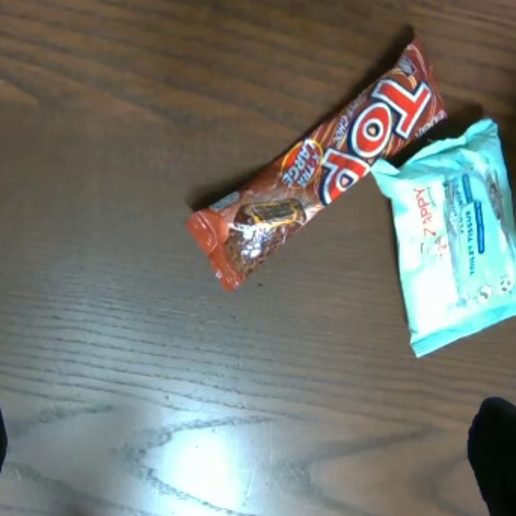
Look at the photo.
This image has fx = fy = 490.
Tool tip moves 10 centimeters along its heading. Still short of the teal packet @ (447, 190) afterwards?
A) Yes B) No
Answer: A
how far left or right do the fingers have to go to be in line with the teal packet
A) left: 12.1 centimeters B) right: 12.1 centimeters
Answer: B
